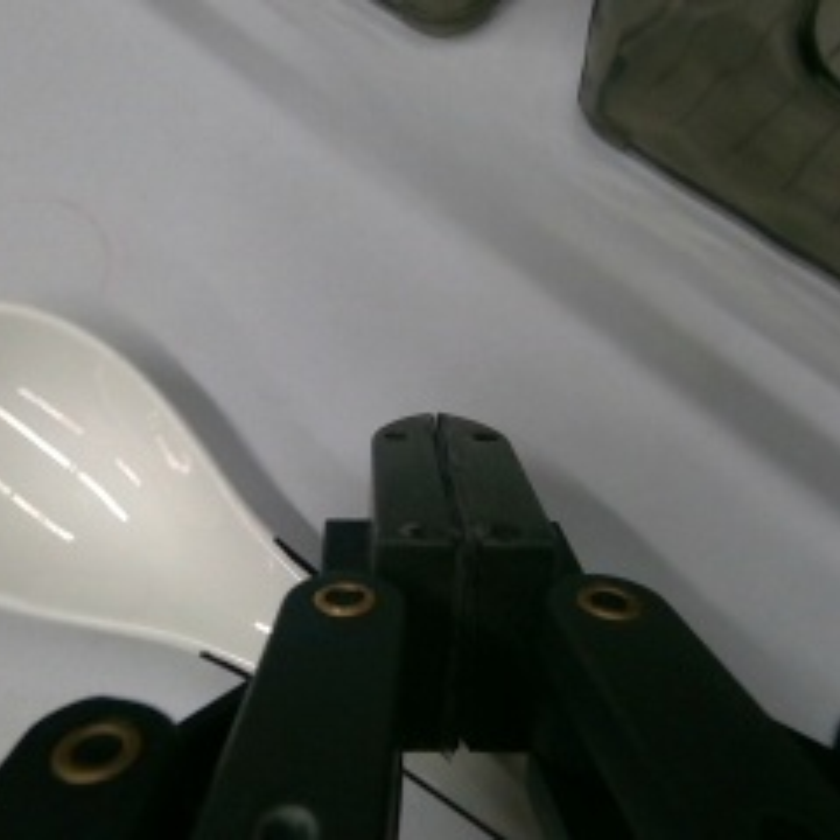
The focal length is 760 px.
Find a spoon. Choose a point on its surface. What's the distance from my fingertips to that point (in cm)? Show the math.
Where the fingertips would meet: pixel (415, 478), depth ≈ 11.2 cm
Spoon: pixel (33, 481), depth ≈ 12.1 cm
Forward = object depth - fingertip depth = 12.1 - 11.2 = 0.9 cm
Right of the fingertips ≈ -6.0 cm
Down from the fingertips ≈ 0.1 cm
Total distance = √(forward² + right² + down²) = √(0.9² + (-6.0)² + 0.1²) = 6.1 cm
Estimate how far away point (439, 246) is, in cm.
13.2
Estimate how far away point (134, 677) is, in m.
0.113
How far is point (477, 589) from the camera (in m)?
0.076
